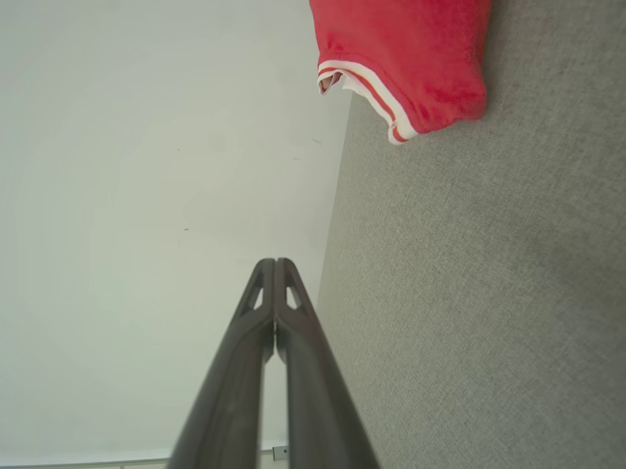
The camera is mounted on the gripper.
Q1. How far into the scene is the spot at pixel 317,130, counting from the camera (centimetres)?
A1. roughly 55.1 cm

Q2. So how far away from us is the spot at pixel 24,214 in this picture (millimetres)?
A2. roughly 522 mm

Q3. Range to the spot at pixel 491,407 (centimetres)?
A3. roughly 16.1 cm

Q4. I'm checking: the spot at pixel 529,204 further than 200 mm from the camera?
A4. no

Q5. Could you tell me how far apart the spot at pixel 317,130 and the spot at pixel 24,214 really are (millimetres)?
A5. roughly 543 mm

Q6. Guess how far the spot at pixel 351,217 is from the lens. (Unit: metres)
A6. roughly 0.340 m

